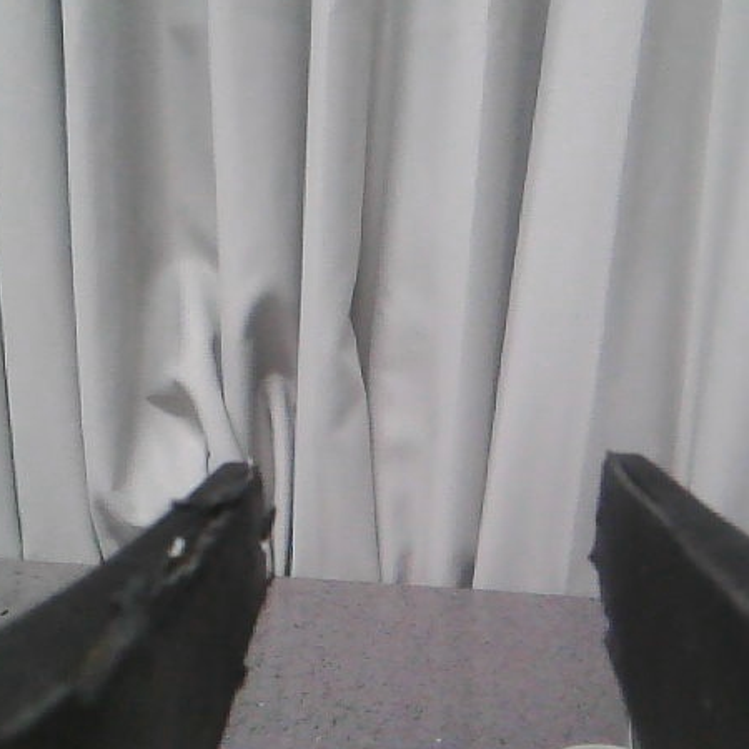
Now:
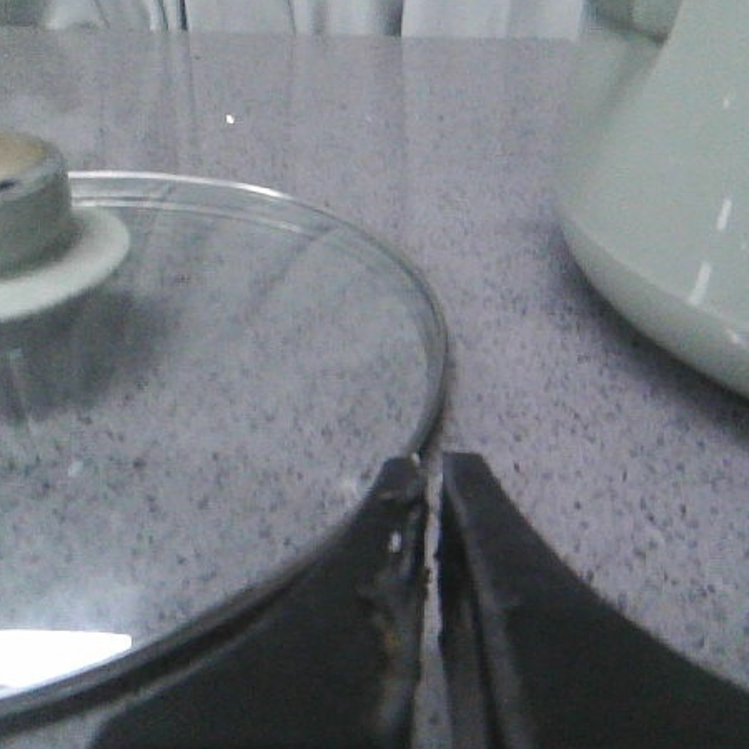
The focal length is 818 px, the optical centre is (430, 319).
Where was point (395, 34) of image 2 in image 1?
[465, 584]
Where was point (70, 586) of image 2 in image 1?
out of view
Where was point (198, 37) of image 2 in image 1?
[300, 588]
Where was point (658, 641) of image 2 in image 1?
on the gripper
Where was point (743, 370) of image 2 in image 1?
out of view
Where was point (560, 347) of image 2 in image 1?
out of view
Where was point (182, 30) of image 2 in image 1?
[286, 575]
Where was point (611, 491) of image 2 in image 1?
out of view
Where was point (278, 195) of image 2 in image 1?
out of view
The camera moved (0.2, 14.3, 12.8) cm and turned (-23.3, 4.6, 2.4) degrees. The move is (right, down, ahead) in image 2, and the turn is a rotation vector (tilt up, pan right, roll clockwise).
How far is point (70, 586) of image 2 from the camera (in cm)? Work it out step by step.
Match in image 1: out of view, so can't triangulate
Estimated depth ≈ 17.2 cm
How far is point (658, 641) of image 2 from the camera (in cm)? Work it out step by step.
Match in image 1: it moves with the camera, so can't triangulate
Estimated depth ≈ 6.8 cm
